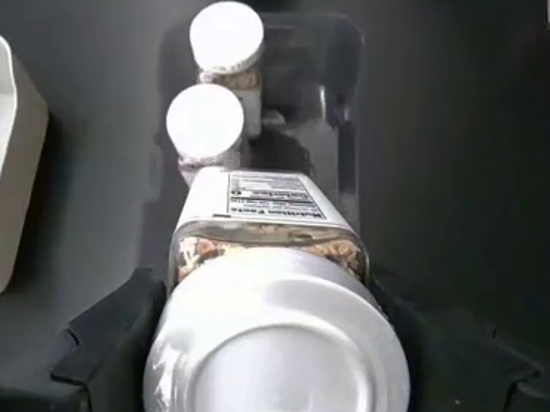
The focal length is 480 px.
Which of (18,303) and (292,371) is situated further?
(18,303)

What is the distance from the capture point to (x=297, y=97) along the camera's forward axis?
1.300ft

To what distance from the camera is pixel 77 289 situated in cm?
35.6

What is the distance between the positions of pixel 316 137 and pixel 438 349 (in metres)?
0.323

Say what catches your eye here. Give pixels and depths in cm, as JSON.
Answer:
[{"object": "white-lidded spice jar", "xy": [270, 325], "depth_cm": 7.6}, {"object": "white lid", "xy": [275, 387], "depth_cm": 7.9}]

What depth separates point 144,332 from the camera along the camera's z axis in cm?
7.7

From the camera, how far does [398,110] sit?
401 millimetres

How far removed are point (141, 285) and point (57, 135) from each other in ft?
1.156

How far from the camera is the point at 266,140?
38.8 centimetres

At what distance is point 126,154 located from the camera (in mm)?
389

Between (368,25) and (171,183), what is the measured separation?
8.53 inches

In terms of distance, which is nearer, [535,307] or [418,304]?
[418,304]

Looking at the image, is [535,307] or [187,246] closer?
[187,246]

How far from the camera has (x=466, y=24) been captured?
424mm

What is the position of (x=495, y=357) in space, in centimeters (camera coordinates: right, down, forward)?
(2.9, 2.0, 6.8)

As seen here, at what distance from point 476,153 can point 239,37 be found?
21.1 centimetres

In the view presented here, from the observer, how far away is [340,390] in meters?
0.079

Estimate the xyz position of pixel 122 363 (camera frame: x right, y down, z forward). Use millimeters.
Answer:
(-22, 23, 66)
